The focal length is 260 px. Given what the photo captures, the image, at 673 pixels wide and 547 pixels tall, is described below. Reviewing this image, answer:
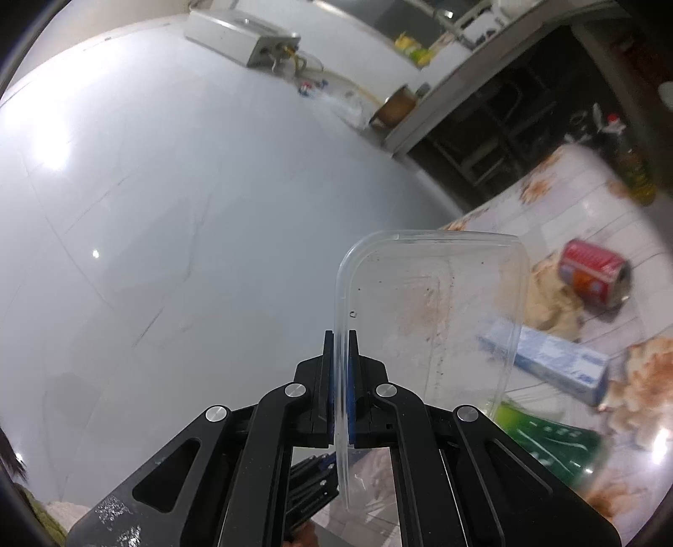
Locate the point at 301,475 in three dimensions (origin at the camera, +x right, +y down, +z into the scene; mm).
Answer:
(-48, 222, 226)

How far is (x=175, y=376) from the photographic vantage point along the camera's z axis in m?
0.346

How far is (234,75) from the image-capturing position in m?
0.721

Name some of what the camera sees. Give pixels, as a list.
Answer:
- oil bottle [635, 173]
- clear plastic container [429, 312]

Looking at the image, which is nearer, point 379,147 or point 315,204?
point 315,204

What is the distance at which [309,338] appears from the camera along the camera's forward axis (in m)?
0.519

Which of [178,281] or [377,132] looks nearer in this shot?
[178,281]

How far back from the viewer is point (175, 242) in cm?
42.7

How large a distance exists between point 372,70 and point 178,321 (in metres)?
1.606

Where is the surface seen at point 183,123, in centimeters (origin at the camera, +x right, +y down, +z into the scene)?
(-44.9, -42.9, 52.3)

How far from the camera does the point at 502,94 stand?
806mm

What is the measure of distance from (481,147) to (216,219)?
1.402m

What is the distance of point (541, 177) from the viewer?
0.435m

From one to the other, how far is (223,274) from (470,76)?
1023mm

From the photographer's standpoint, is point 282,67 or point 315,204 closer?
point 315,204

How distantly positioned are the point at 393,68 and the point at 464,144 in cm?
61.2

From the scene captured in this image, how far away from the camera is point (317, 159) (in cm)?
75.9

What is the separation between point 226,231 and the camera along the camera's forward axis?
50.5 cm
